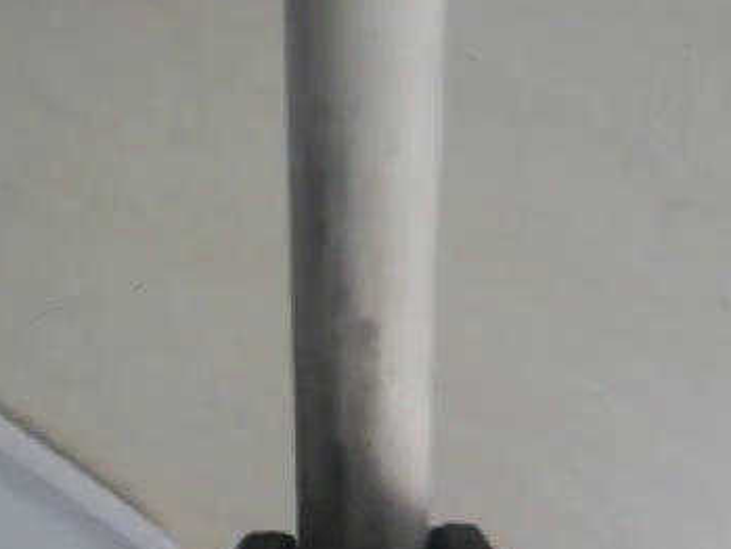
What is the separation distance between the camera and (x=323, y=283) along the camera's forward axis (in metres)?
0.101

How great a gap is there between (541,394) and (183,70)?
126 mm

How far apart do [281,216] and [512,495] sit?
0.324ft

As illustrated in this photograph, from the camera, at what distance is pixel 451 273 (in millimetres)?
272

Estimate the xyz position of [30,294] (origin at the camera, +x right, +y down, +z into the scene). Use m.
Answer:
(-0.086, 0.005, 0.263)

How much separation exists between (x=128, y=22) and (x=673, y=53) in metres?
0.138

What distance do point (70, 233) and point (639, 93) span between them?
15.0 centimetres

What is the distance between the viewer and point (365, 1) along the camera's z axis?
93 mm

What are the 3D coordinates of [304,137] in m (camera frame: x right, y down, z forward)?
(-0.006, -0.013, 0.099)

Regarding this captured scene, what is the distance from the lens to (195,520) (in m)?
0.274

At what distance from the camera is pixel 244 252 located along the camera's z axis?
0.266 m

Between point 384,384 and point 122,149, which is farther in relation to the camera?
point 122,149

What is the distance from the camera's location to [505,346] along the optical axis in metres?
0.276

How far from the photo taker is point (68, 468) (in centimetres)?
26.8

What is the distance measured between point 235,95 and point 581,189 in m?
0.093

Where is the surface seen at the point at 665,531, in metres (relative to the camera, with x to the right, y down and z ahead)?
(0.083, 0.072, 0.287)

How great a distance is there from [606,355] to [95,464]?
13.9 cm

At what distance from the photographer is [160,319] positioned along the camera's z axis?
0.874 ft

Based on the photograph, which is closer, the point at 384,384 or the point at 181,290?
the point at 384,384

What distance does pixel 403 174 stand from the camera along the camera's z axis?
99 millimetres

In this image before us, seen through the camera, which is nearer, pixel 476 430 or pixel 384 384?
pixel 384 384
